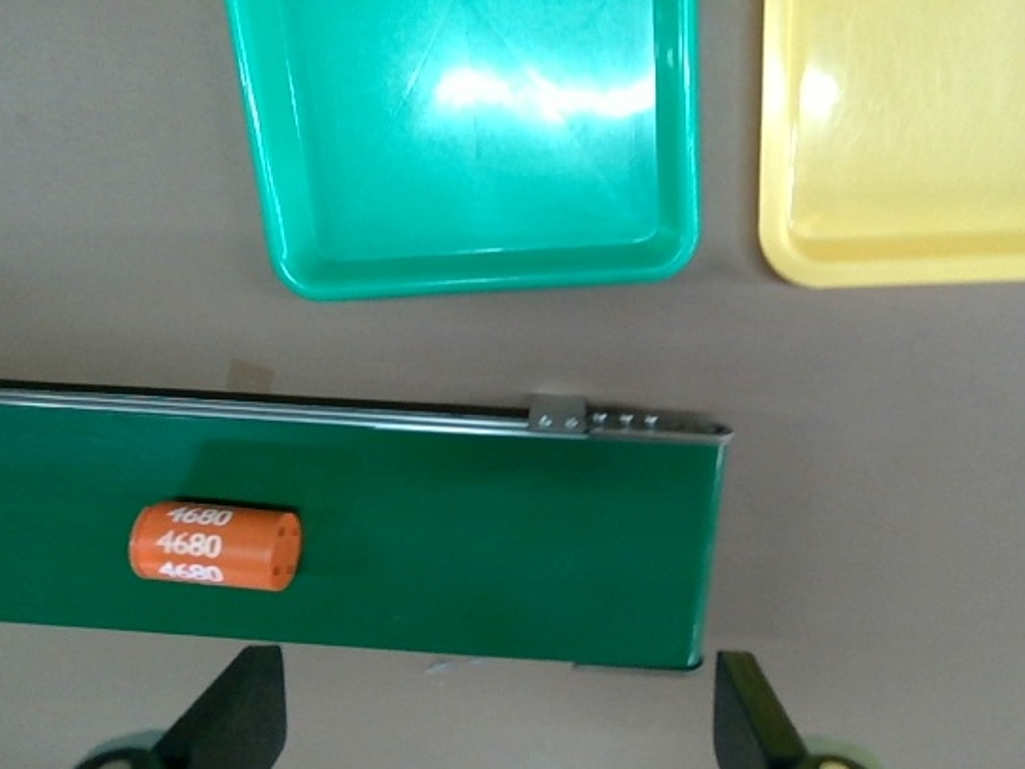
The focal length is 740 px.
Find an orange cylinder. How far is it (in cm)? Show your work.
Pixel: (184, 542)
Opposite edges: (132, 537), (298, 552)
Size in pixels = sqrt((298 - 132)^2 + (552 - 537)^2) = 167 px
Physical size: about 9.2 cm
Distance = focal length * physical size / size in pixels = 740 * 9.2 / 167 = 40.8 cm
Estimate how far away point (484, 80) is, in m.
0.42
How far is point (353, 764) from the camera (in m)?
0.58
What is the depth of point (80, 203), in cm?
45.2
